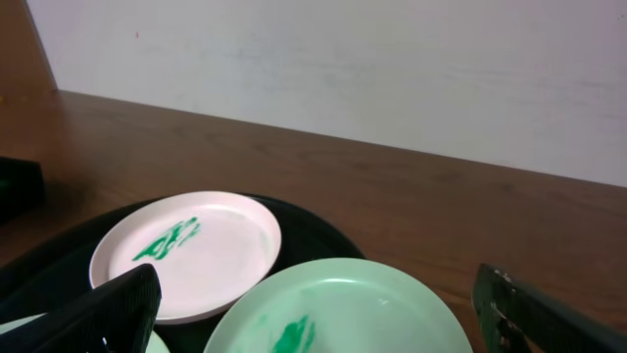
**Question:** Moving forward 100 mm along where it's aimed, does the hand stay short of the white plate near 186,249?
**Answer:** yep

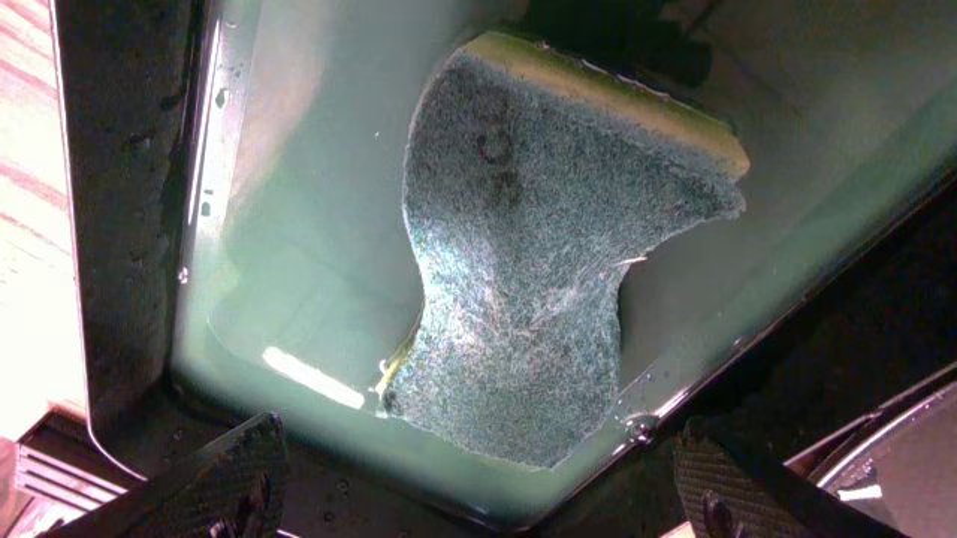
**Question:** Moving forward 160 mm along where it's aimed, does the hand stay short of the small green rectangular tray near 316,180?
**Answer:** nope

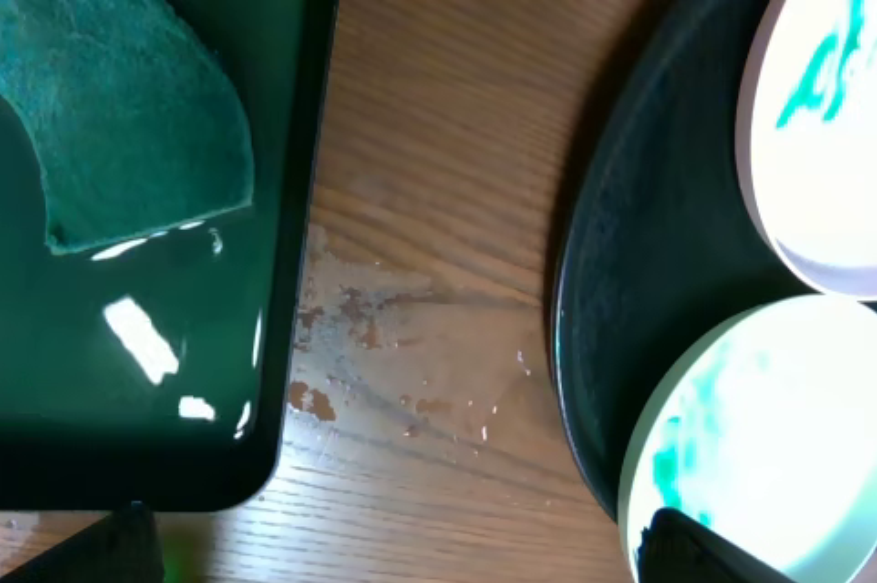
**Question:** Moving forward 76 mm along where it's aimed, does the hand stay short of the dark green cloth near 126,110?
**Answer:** yep

